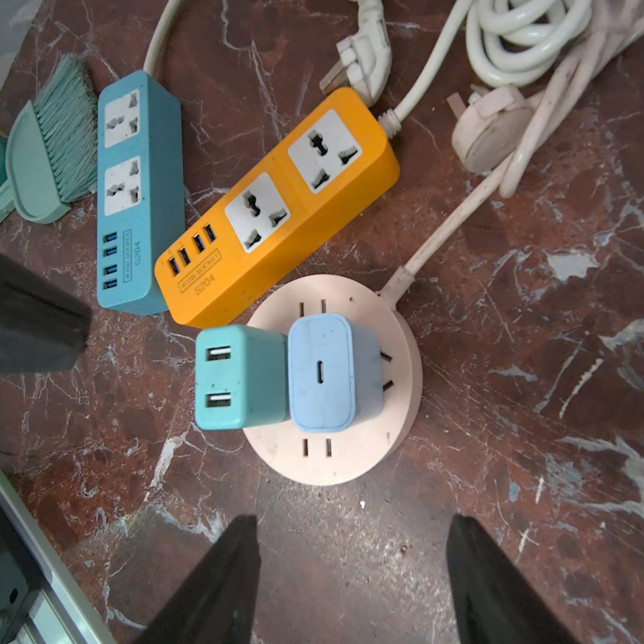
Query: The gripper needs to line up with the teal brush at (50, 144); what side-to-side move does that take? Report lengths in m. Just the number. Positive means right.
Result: -0.268
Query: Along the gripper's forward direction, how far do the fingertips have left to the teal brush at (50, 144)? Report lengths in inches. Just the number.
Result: 11.3
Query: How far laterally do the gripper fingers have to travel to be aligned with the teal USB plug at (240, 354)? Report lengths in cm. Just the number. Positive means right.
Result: -4.7
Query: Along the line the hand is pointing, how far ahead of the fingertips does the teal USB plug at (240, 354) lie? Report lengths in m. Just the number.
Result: 0.064
